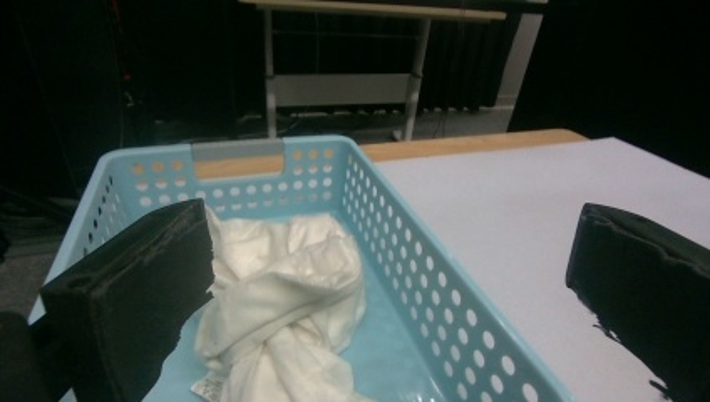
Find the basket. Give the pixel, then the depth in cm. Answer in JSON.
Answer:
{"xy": [436, 283], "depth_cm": 22.8}

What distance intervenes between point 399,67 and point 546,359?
2.124 metres

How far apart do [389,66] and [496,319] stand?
2149mm

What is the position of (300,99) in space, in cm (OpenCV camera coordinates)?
(-30.5, -57.0, 203.2)

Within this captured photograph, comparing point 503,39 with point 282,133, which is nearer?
point 282,133

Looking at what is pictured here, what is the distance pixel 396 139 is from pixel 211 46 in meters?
1.076

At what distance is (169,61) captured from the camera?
1.717 m

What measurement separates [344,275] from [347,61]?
6.684ft

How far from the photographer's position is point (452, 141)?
649mm

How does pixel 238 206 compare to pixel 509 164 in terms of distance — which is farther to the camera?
pixel 509 164

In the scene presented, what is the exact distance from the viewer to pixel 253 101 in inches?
81.68

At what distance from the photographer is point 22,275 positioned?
106.4cm

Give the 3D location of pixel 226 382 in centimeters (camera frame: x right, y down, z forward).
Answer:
(-7.2, 10.2, 20.4)

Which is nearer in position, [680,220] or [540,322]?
[540,322]

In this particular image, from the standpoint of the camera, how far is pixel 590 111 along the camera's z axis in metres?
1.244

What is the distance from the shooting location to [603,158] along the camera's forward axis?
1.941 feet

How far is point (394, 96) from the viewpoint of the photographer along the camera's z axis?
2161 millimetres

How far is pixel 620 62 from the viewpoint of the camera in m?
1.117

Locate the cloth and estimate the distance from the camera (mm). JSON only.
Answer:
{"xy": [283, 309], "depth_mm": 204}
